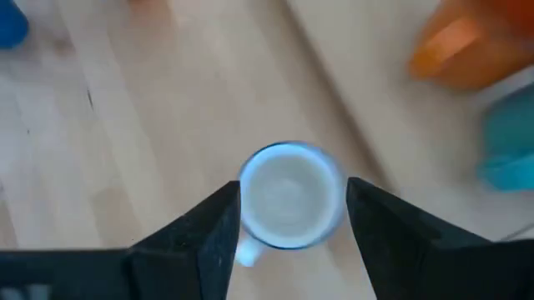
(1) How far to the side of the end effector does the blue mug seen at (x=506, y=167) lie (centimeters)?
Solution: 17.8 right
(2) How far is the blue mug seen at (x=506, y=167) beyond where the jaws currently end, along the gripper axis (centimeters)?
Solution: 9.8
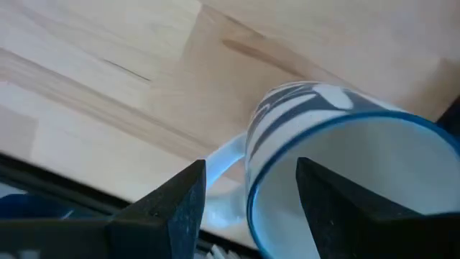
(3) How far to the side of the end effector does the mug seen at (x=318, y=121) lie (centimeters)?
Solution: 2.1 right
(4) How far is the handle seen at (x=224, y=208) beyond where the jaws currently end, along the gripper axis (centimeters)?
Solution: 9.2
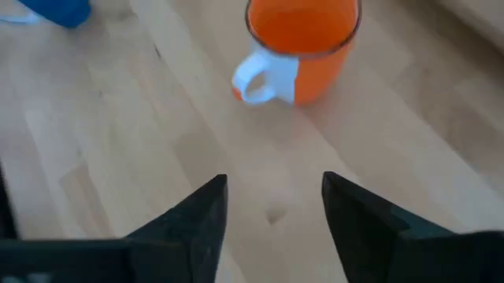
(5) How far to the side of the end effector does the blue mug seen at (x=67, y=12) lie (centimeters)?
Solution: 25.6 left
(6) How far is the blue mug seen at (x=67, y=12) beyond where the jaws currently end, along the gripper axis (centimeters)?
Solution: 28.0
